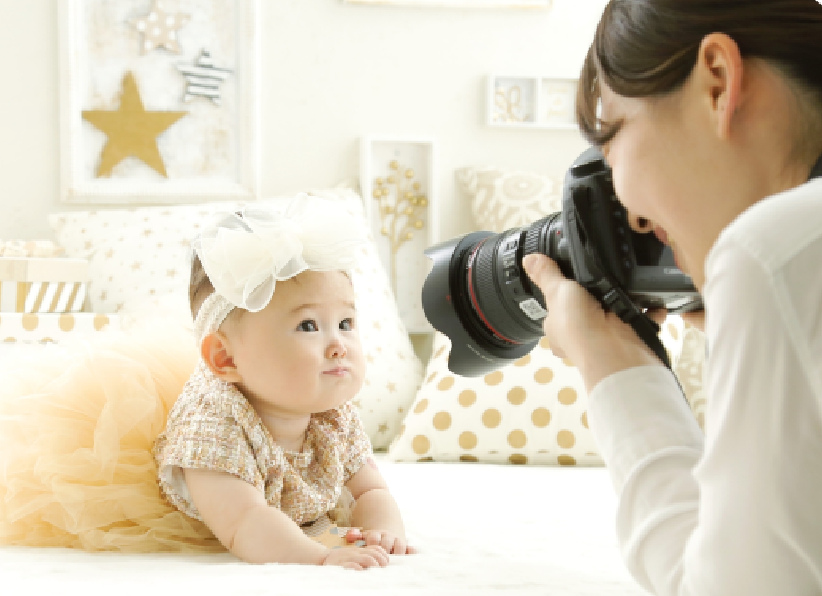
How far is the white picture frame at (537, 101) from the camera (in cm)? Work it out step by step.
Opposite edges: (486, 100), (575, 103)
Physical span ~ 24.9 cm
Span in pixels = sqrt((575 - 486)**2 + (103 - 100)**2) = 89 px
Focal length ~ 810 px
Depth = focal length * physical span / span in pixels = 810 * 24.9 / 89 = 226.6 cm
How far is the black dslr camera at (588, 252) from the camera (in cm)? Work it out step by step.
Opposite edges: (448, 370), (659, 240)
Physical span ~ 24.5 cm
Span in pixels = sqrt((659 - 448)**2 + (370 - 240)**2) = 248 px
Depth = focal length * physical span / span in pixels = 810 * 24.5 / 248 = 80.0 cm
